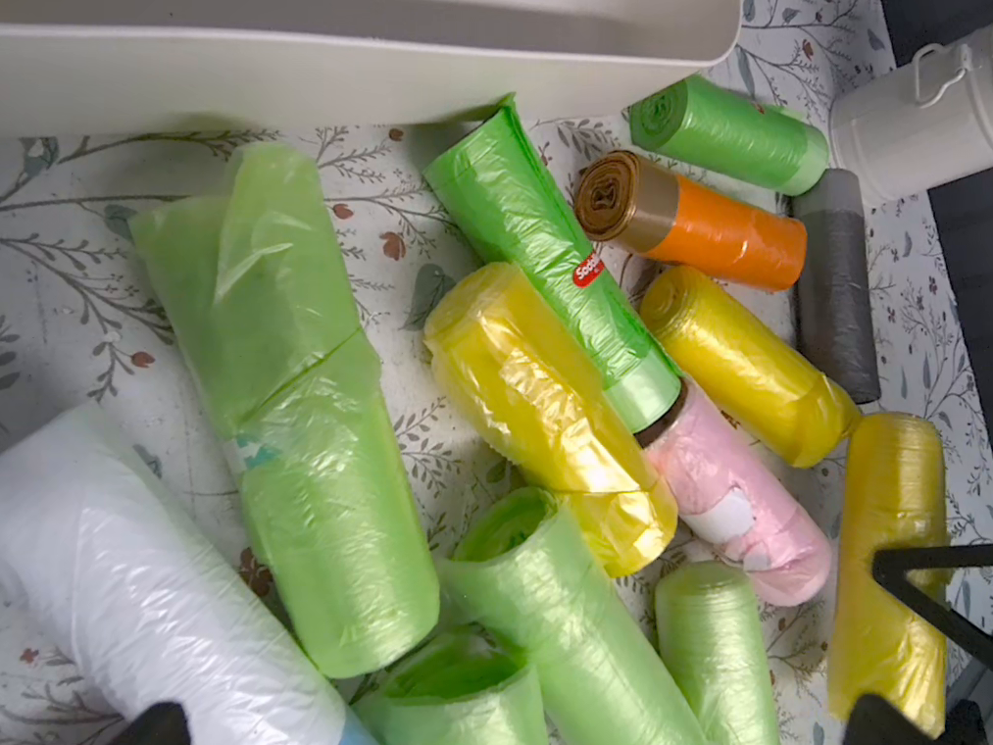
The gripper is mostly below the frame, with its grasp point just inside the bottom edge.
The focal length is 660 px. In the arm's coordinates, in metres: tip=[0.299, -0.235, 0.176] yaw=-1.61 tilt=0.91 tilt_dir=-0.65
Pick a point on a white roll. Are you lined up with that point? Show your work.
White roll: pixel (140, 595)
Going straight down, the gripper lands at: (264, 632)
Error right in the image: about -0.034 m
Error up in the image: about 0.012 m
Image right, in the arm's axes = (cos(yaw), sin(yaw)) = (cos(-1.61), sin(-1.61)) = (-0.039, -0.999)
Image up, in the arm's axes = (-sin(yaw), cos(yaw)) = (0.999, -0.039)
Move = error right * image right + error up * image up = -0.034 * (-0.039, -0.999) + 0.012 * (0.999, -0.039) = (0.013, 0.033) m
Goal = tip + move = (0.299, -0.235) + (0.013, 0.033) = (0.312, -0.202) m
Distance to move = sqrt(0.013^2 + 0.033^2) = 0.035 m
Lined up (within 0.02 m)? 0.035 >= 0.02, so no
